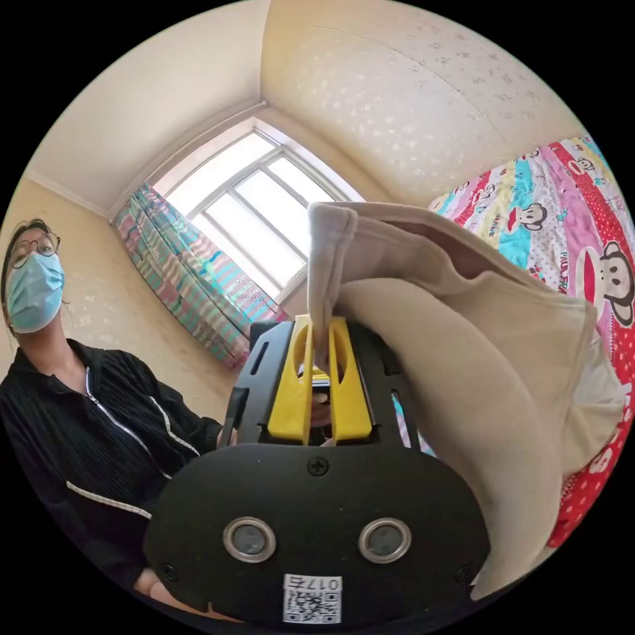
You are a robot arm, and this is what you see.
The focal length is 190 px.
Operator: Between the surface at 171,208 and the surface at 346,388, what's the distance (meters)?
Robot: 2.44 m.
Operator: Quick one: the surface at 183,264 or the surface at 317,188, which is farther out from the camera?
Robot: The surface at 317,188.
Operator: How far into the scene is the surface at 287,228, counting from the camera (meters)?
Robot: 2.06 m.
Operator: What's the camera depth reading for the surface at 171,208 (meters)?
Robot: 1.40 m.
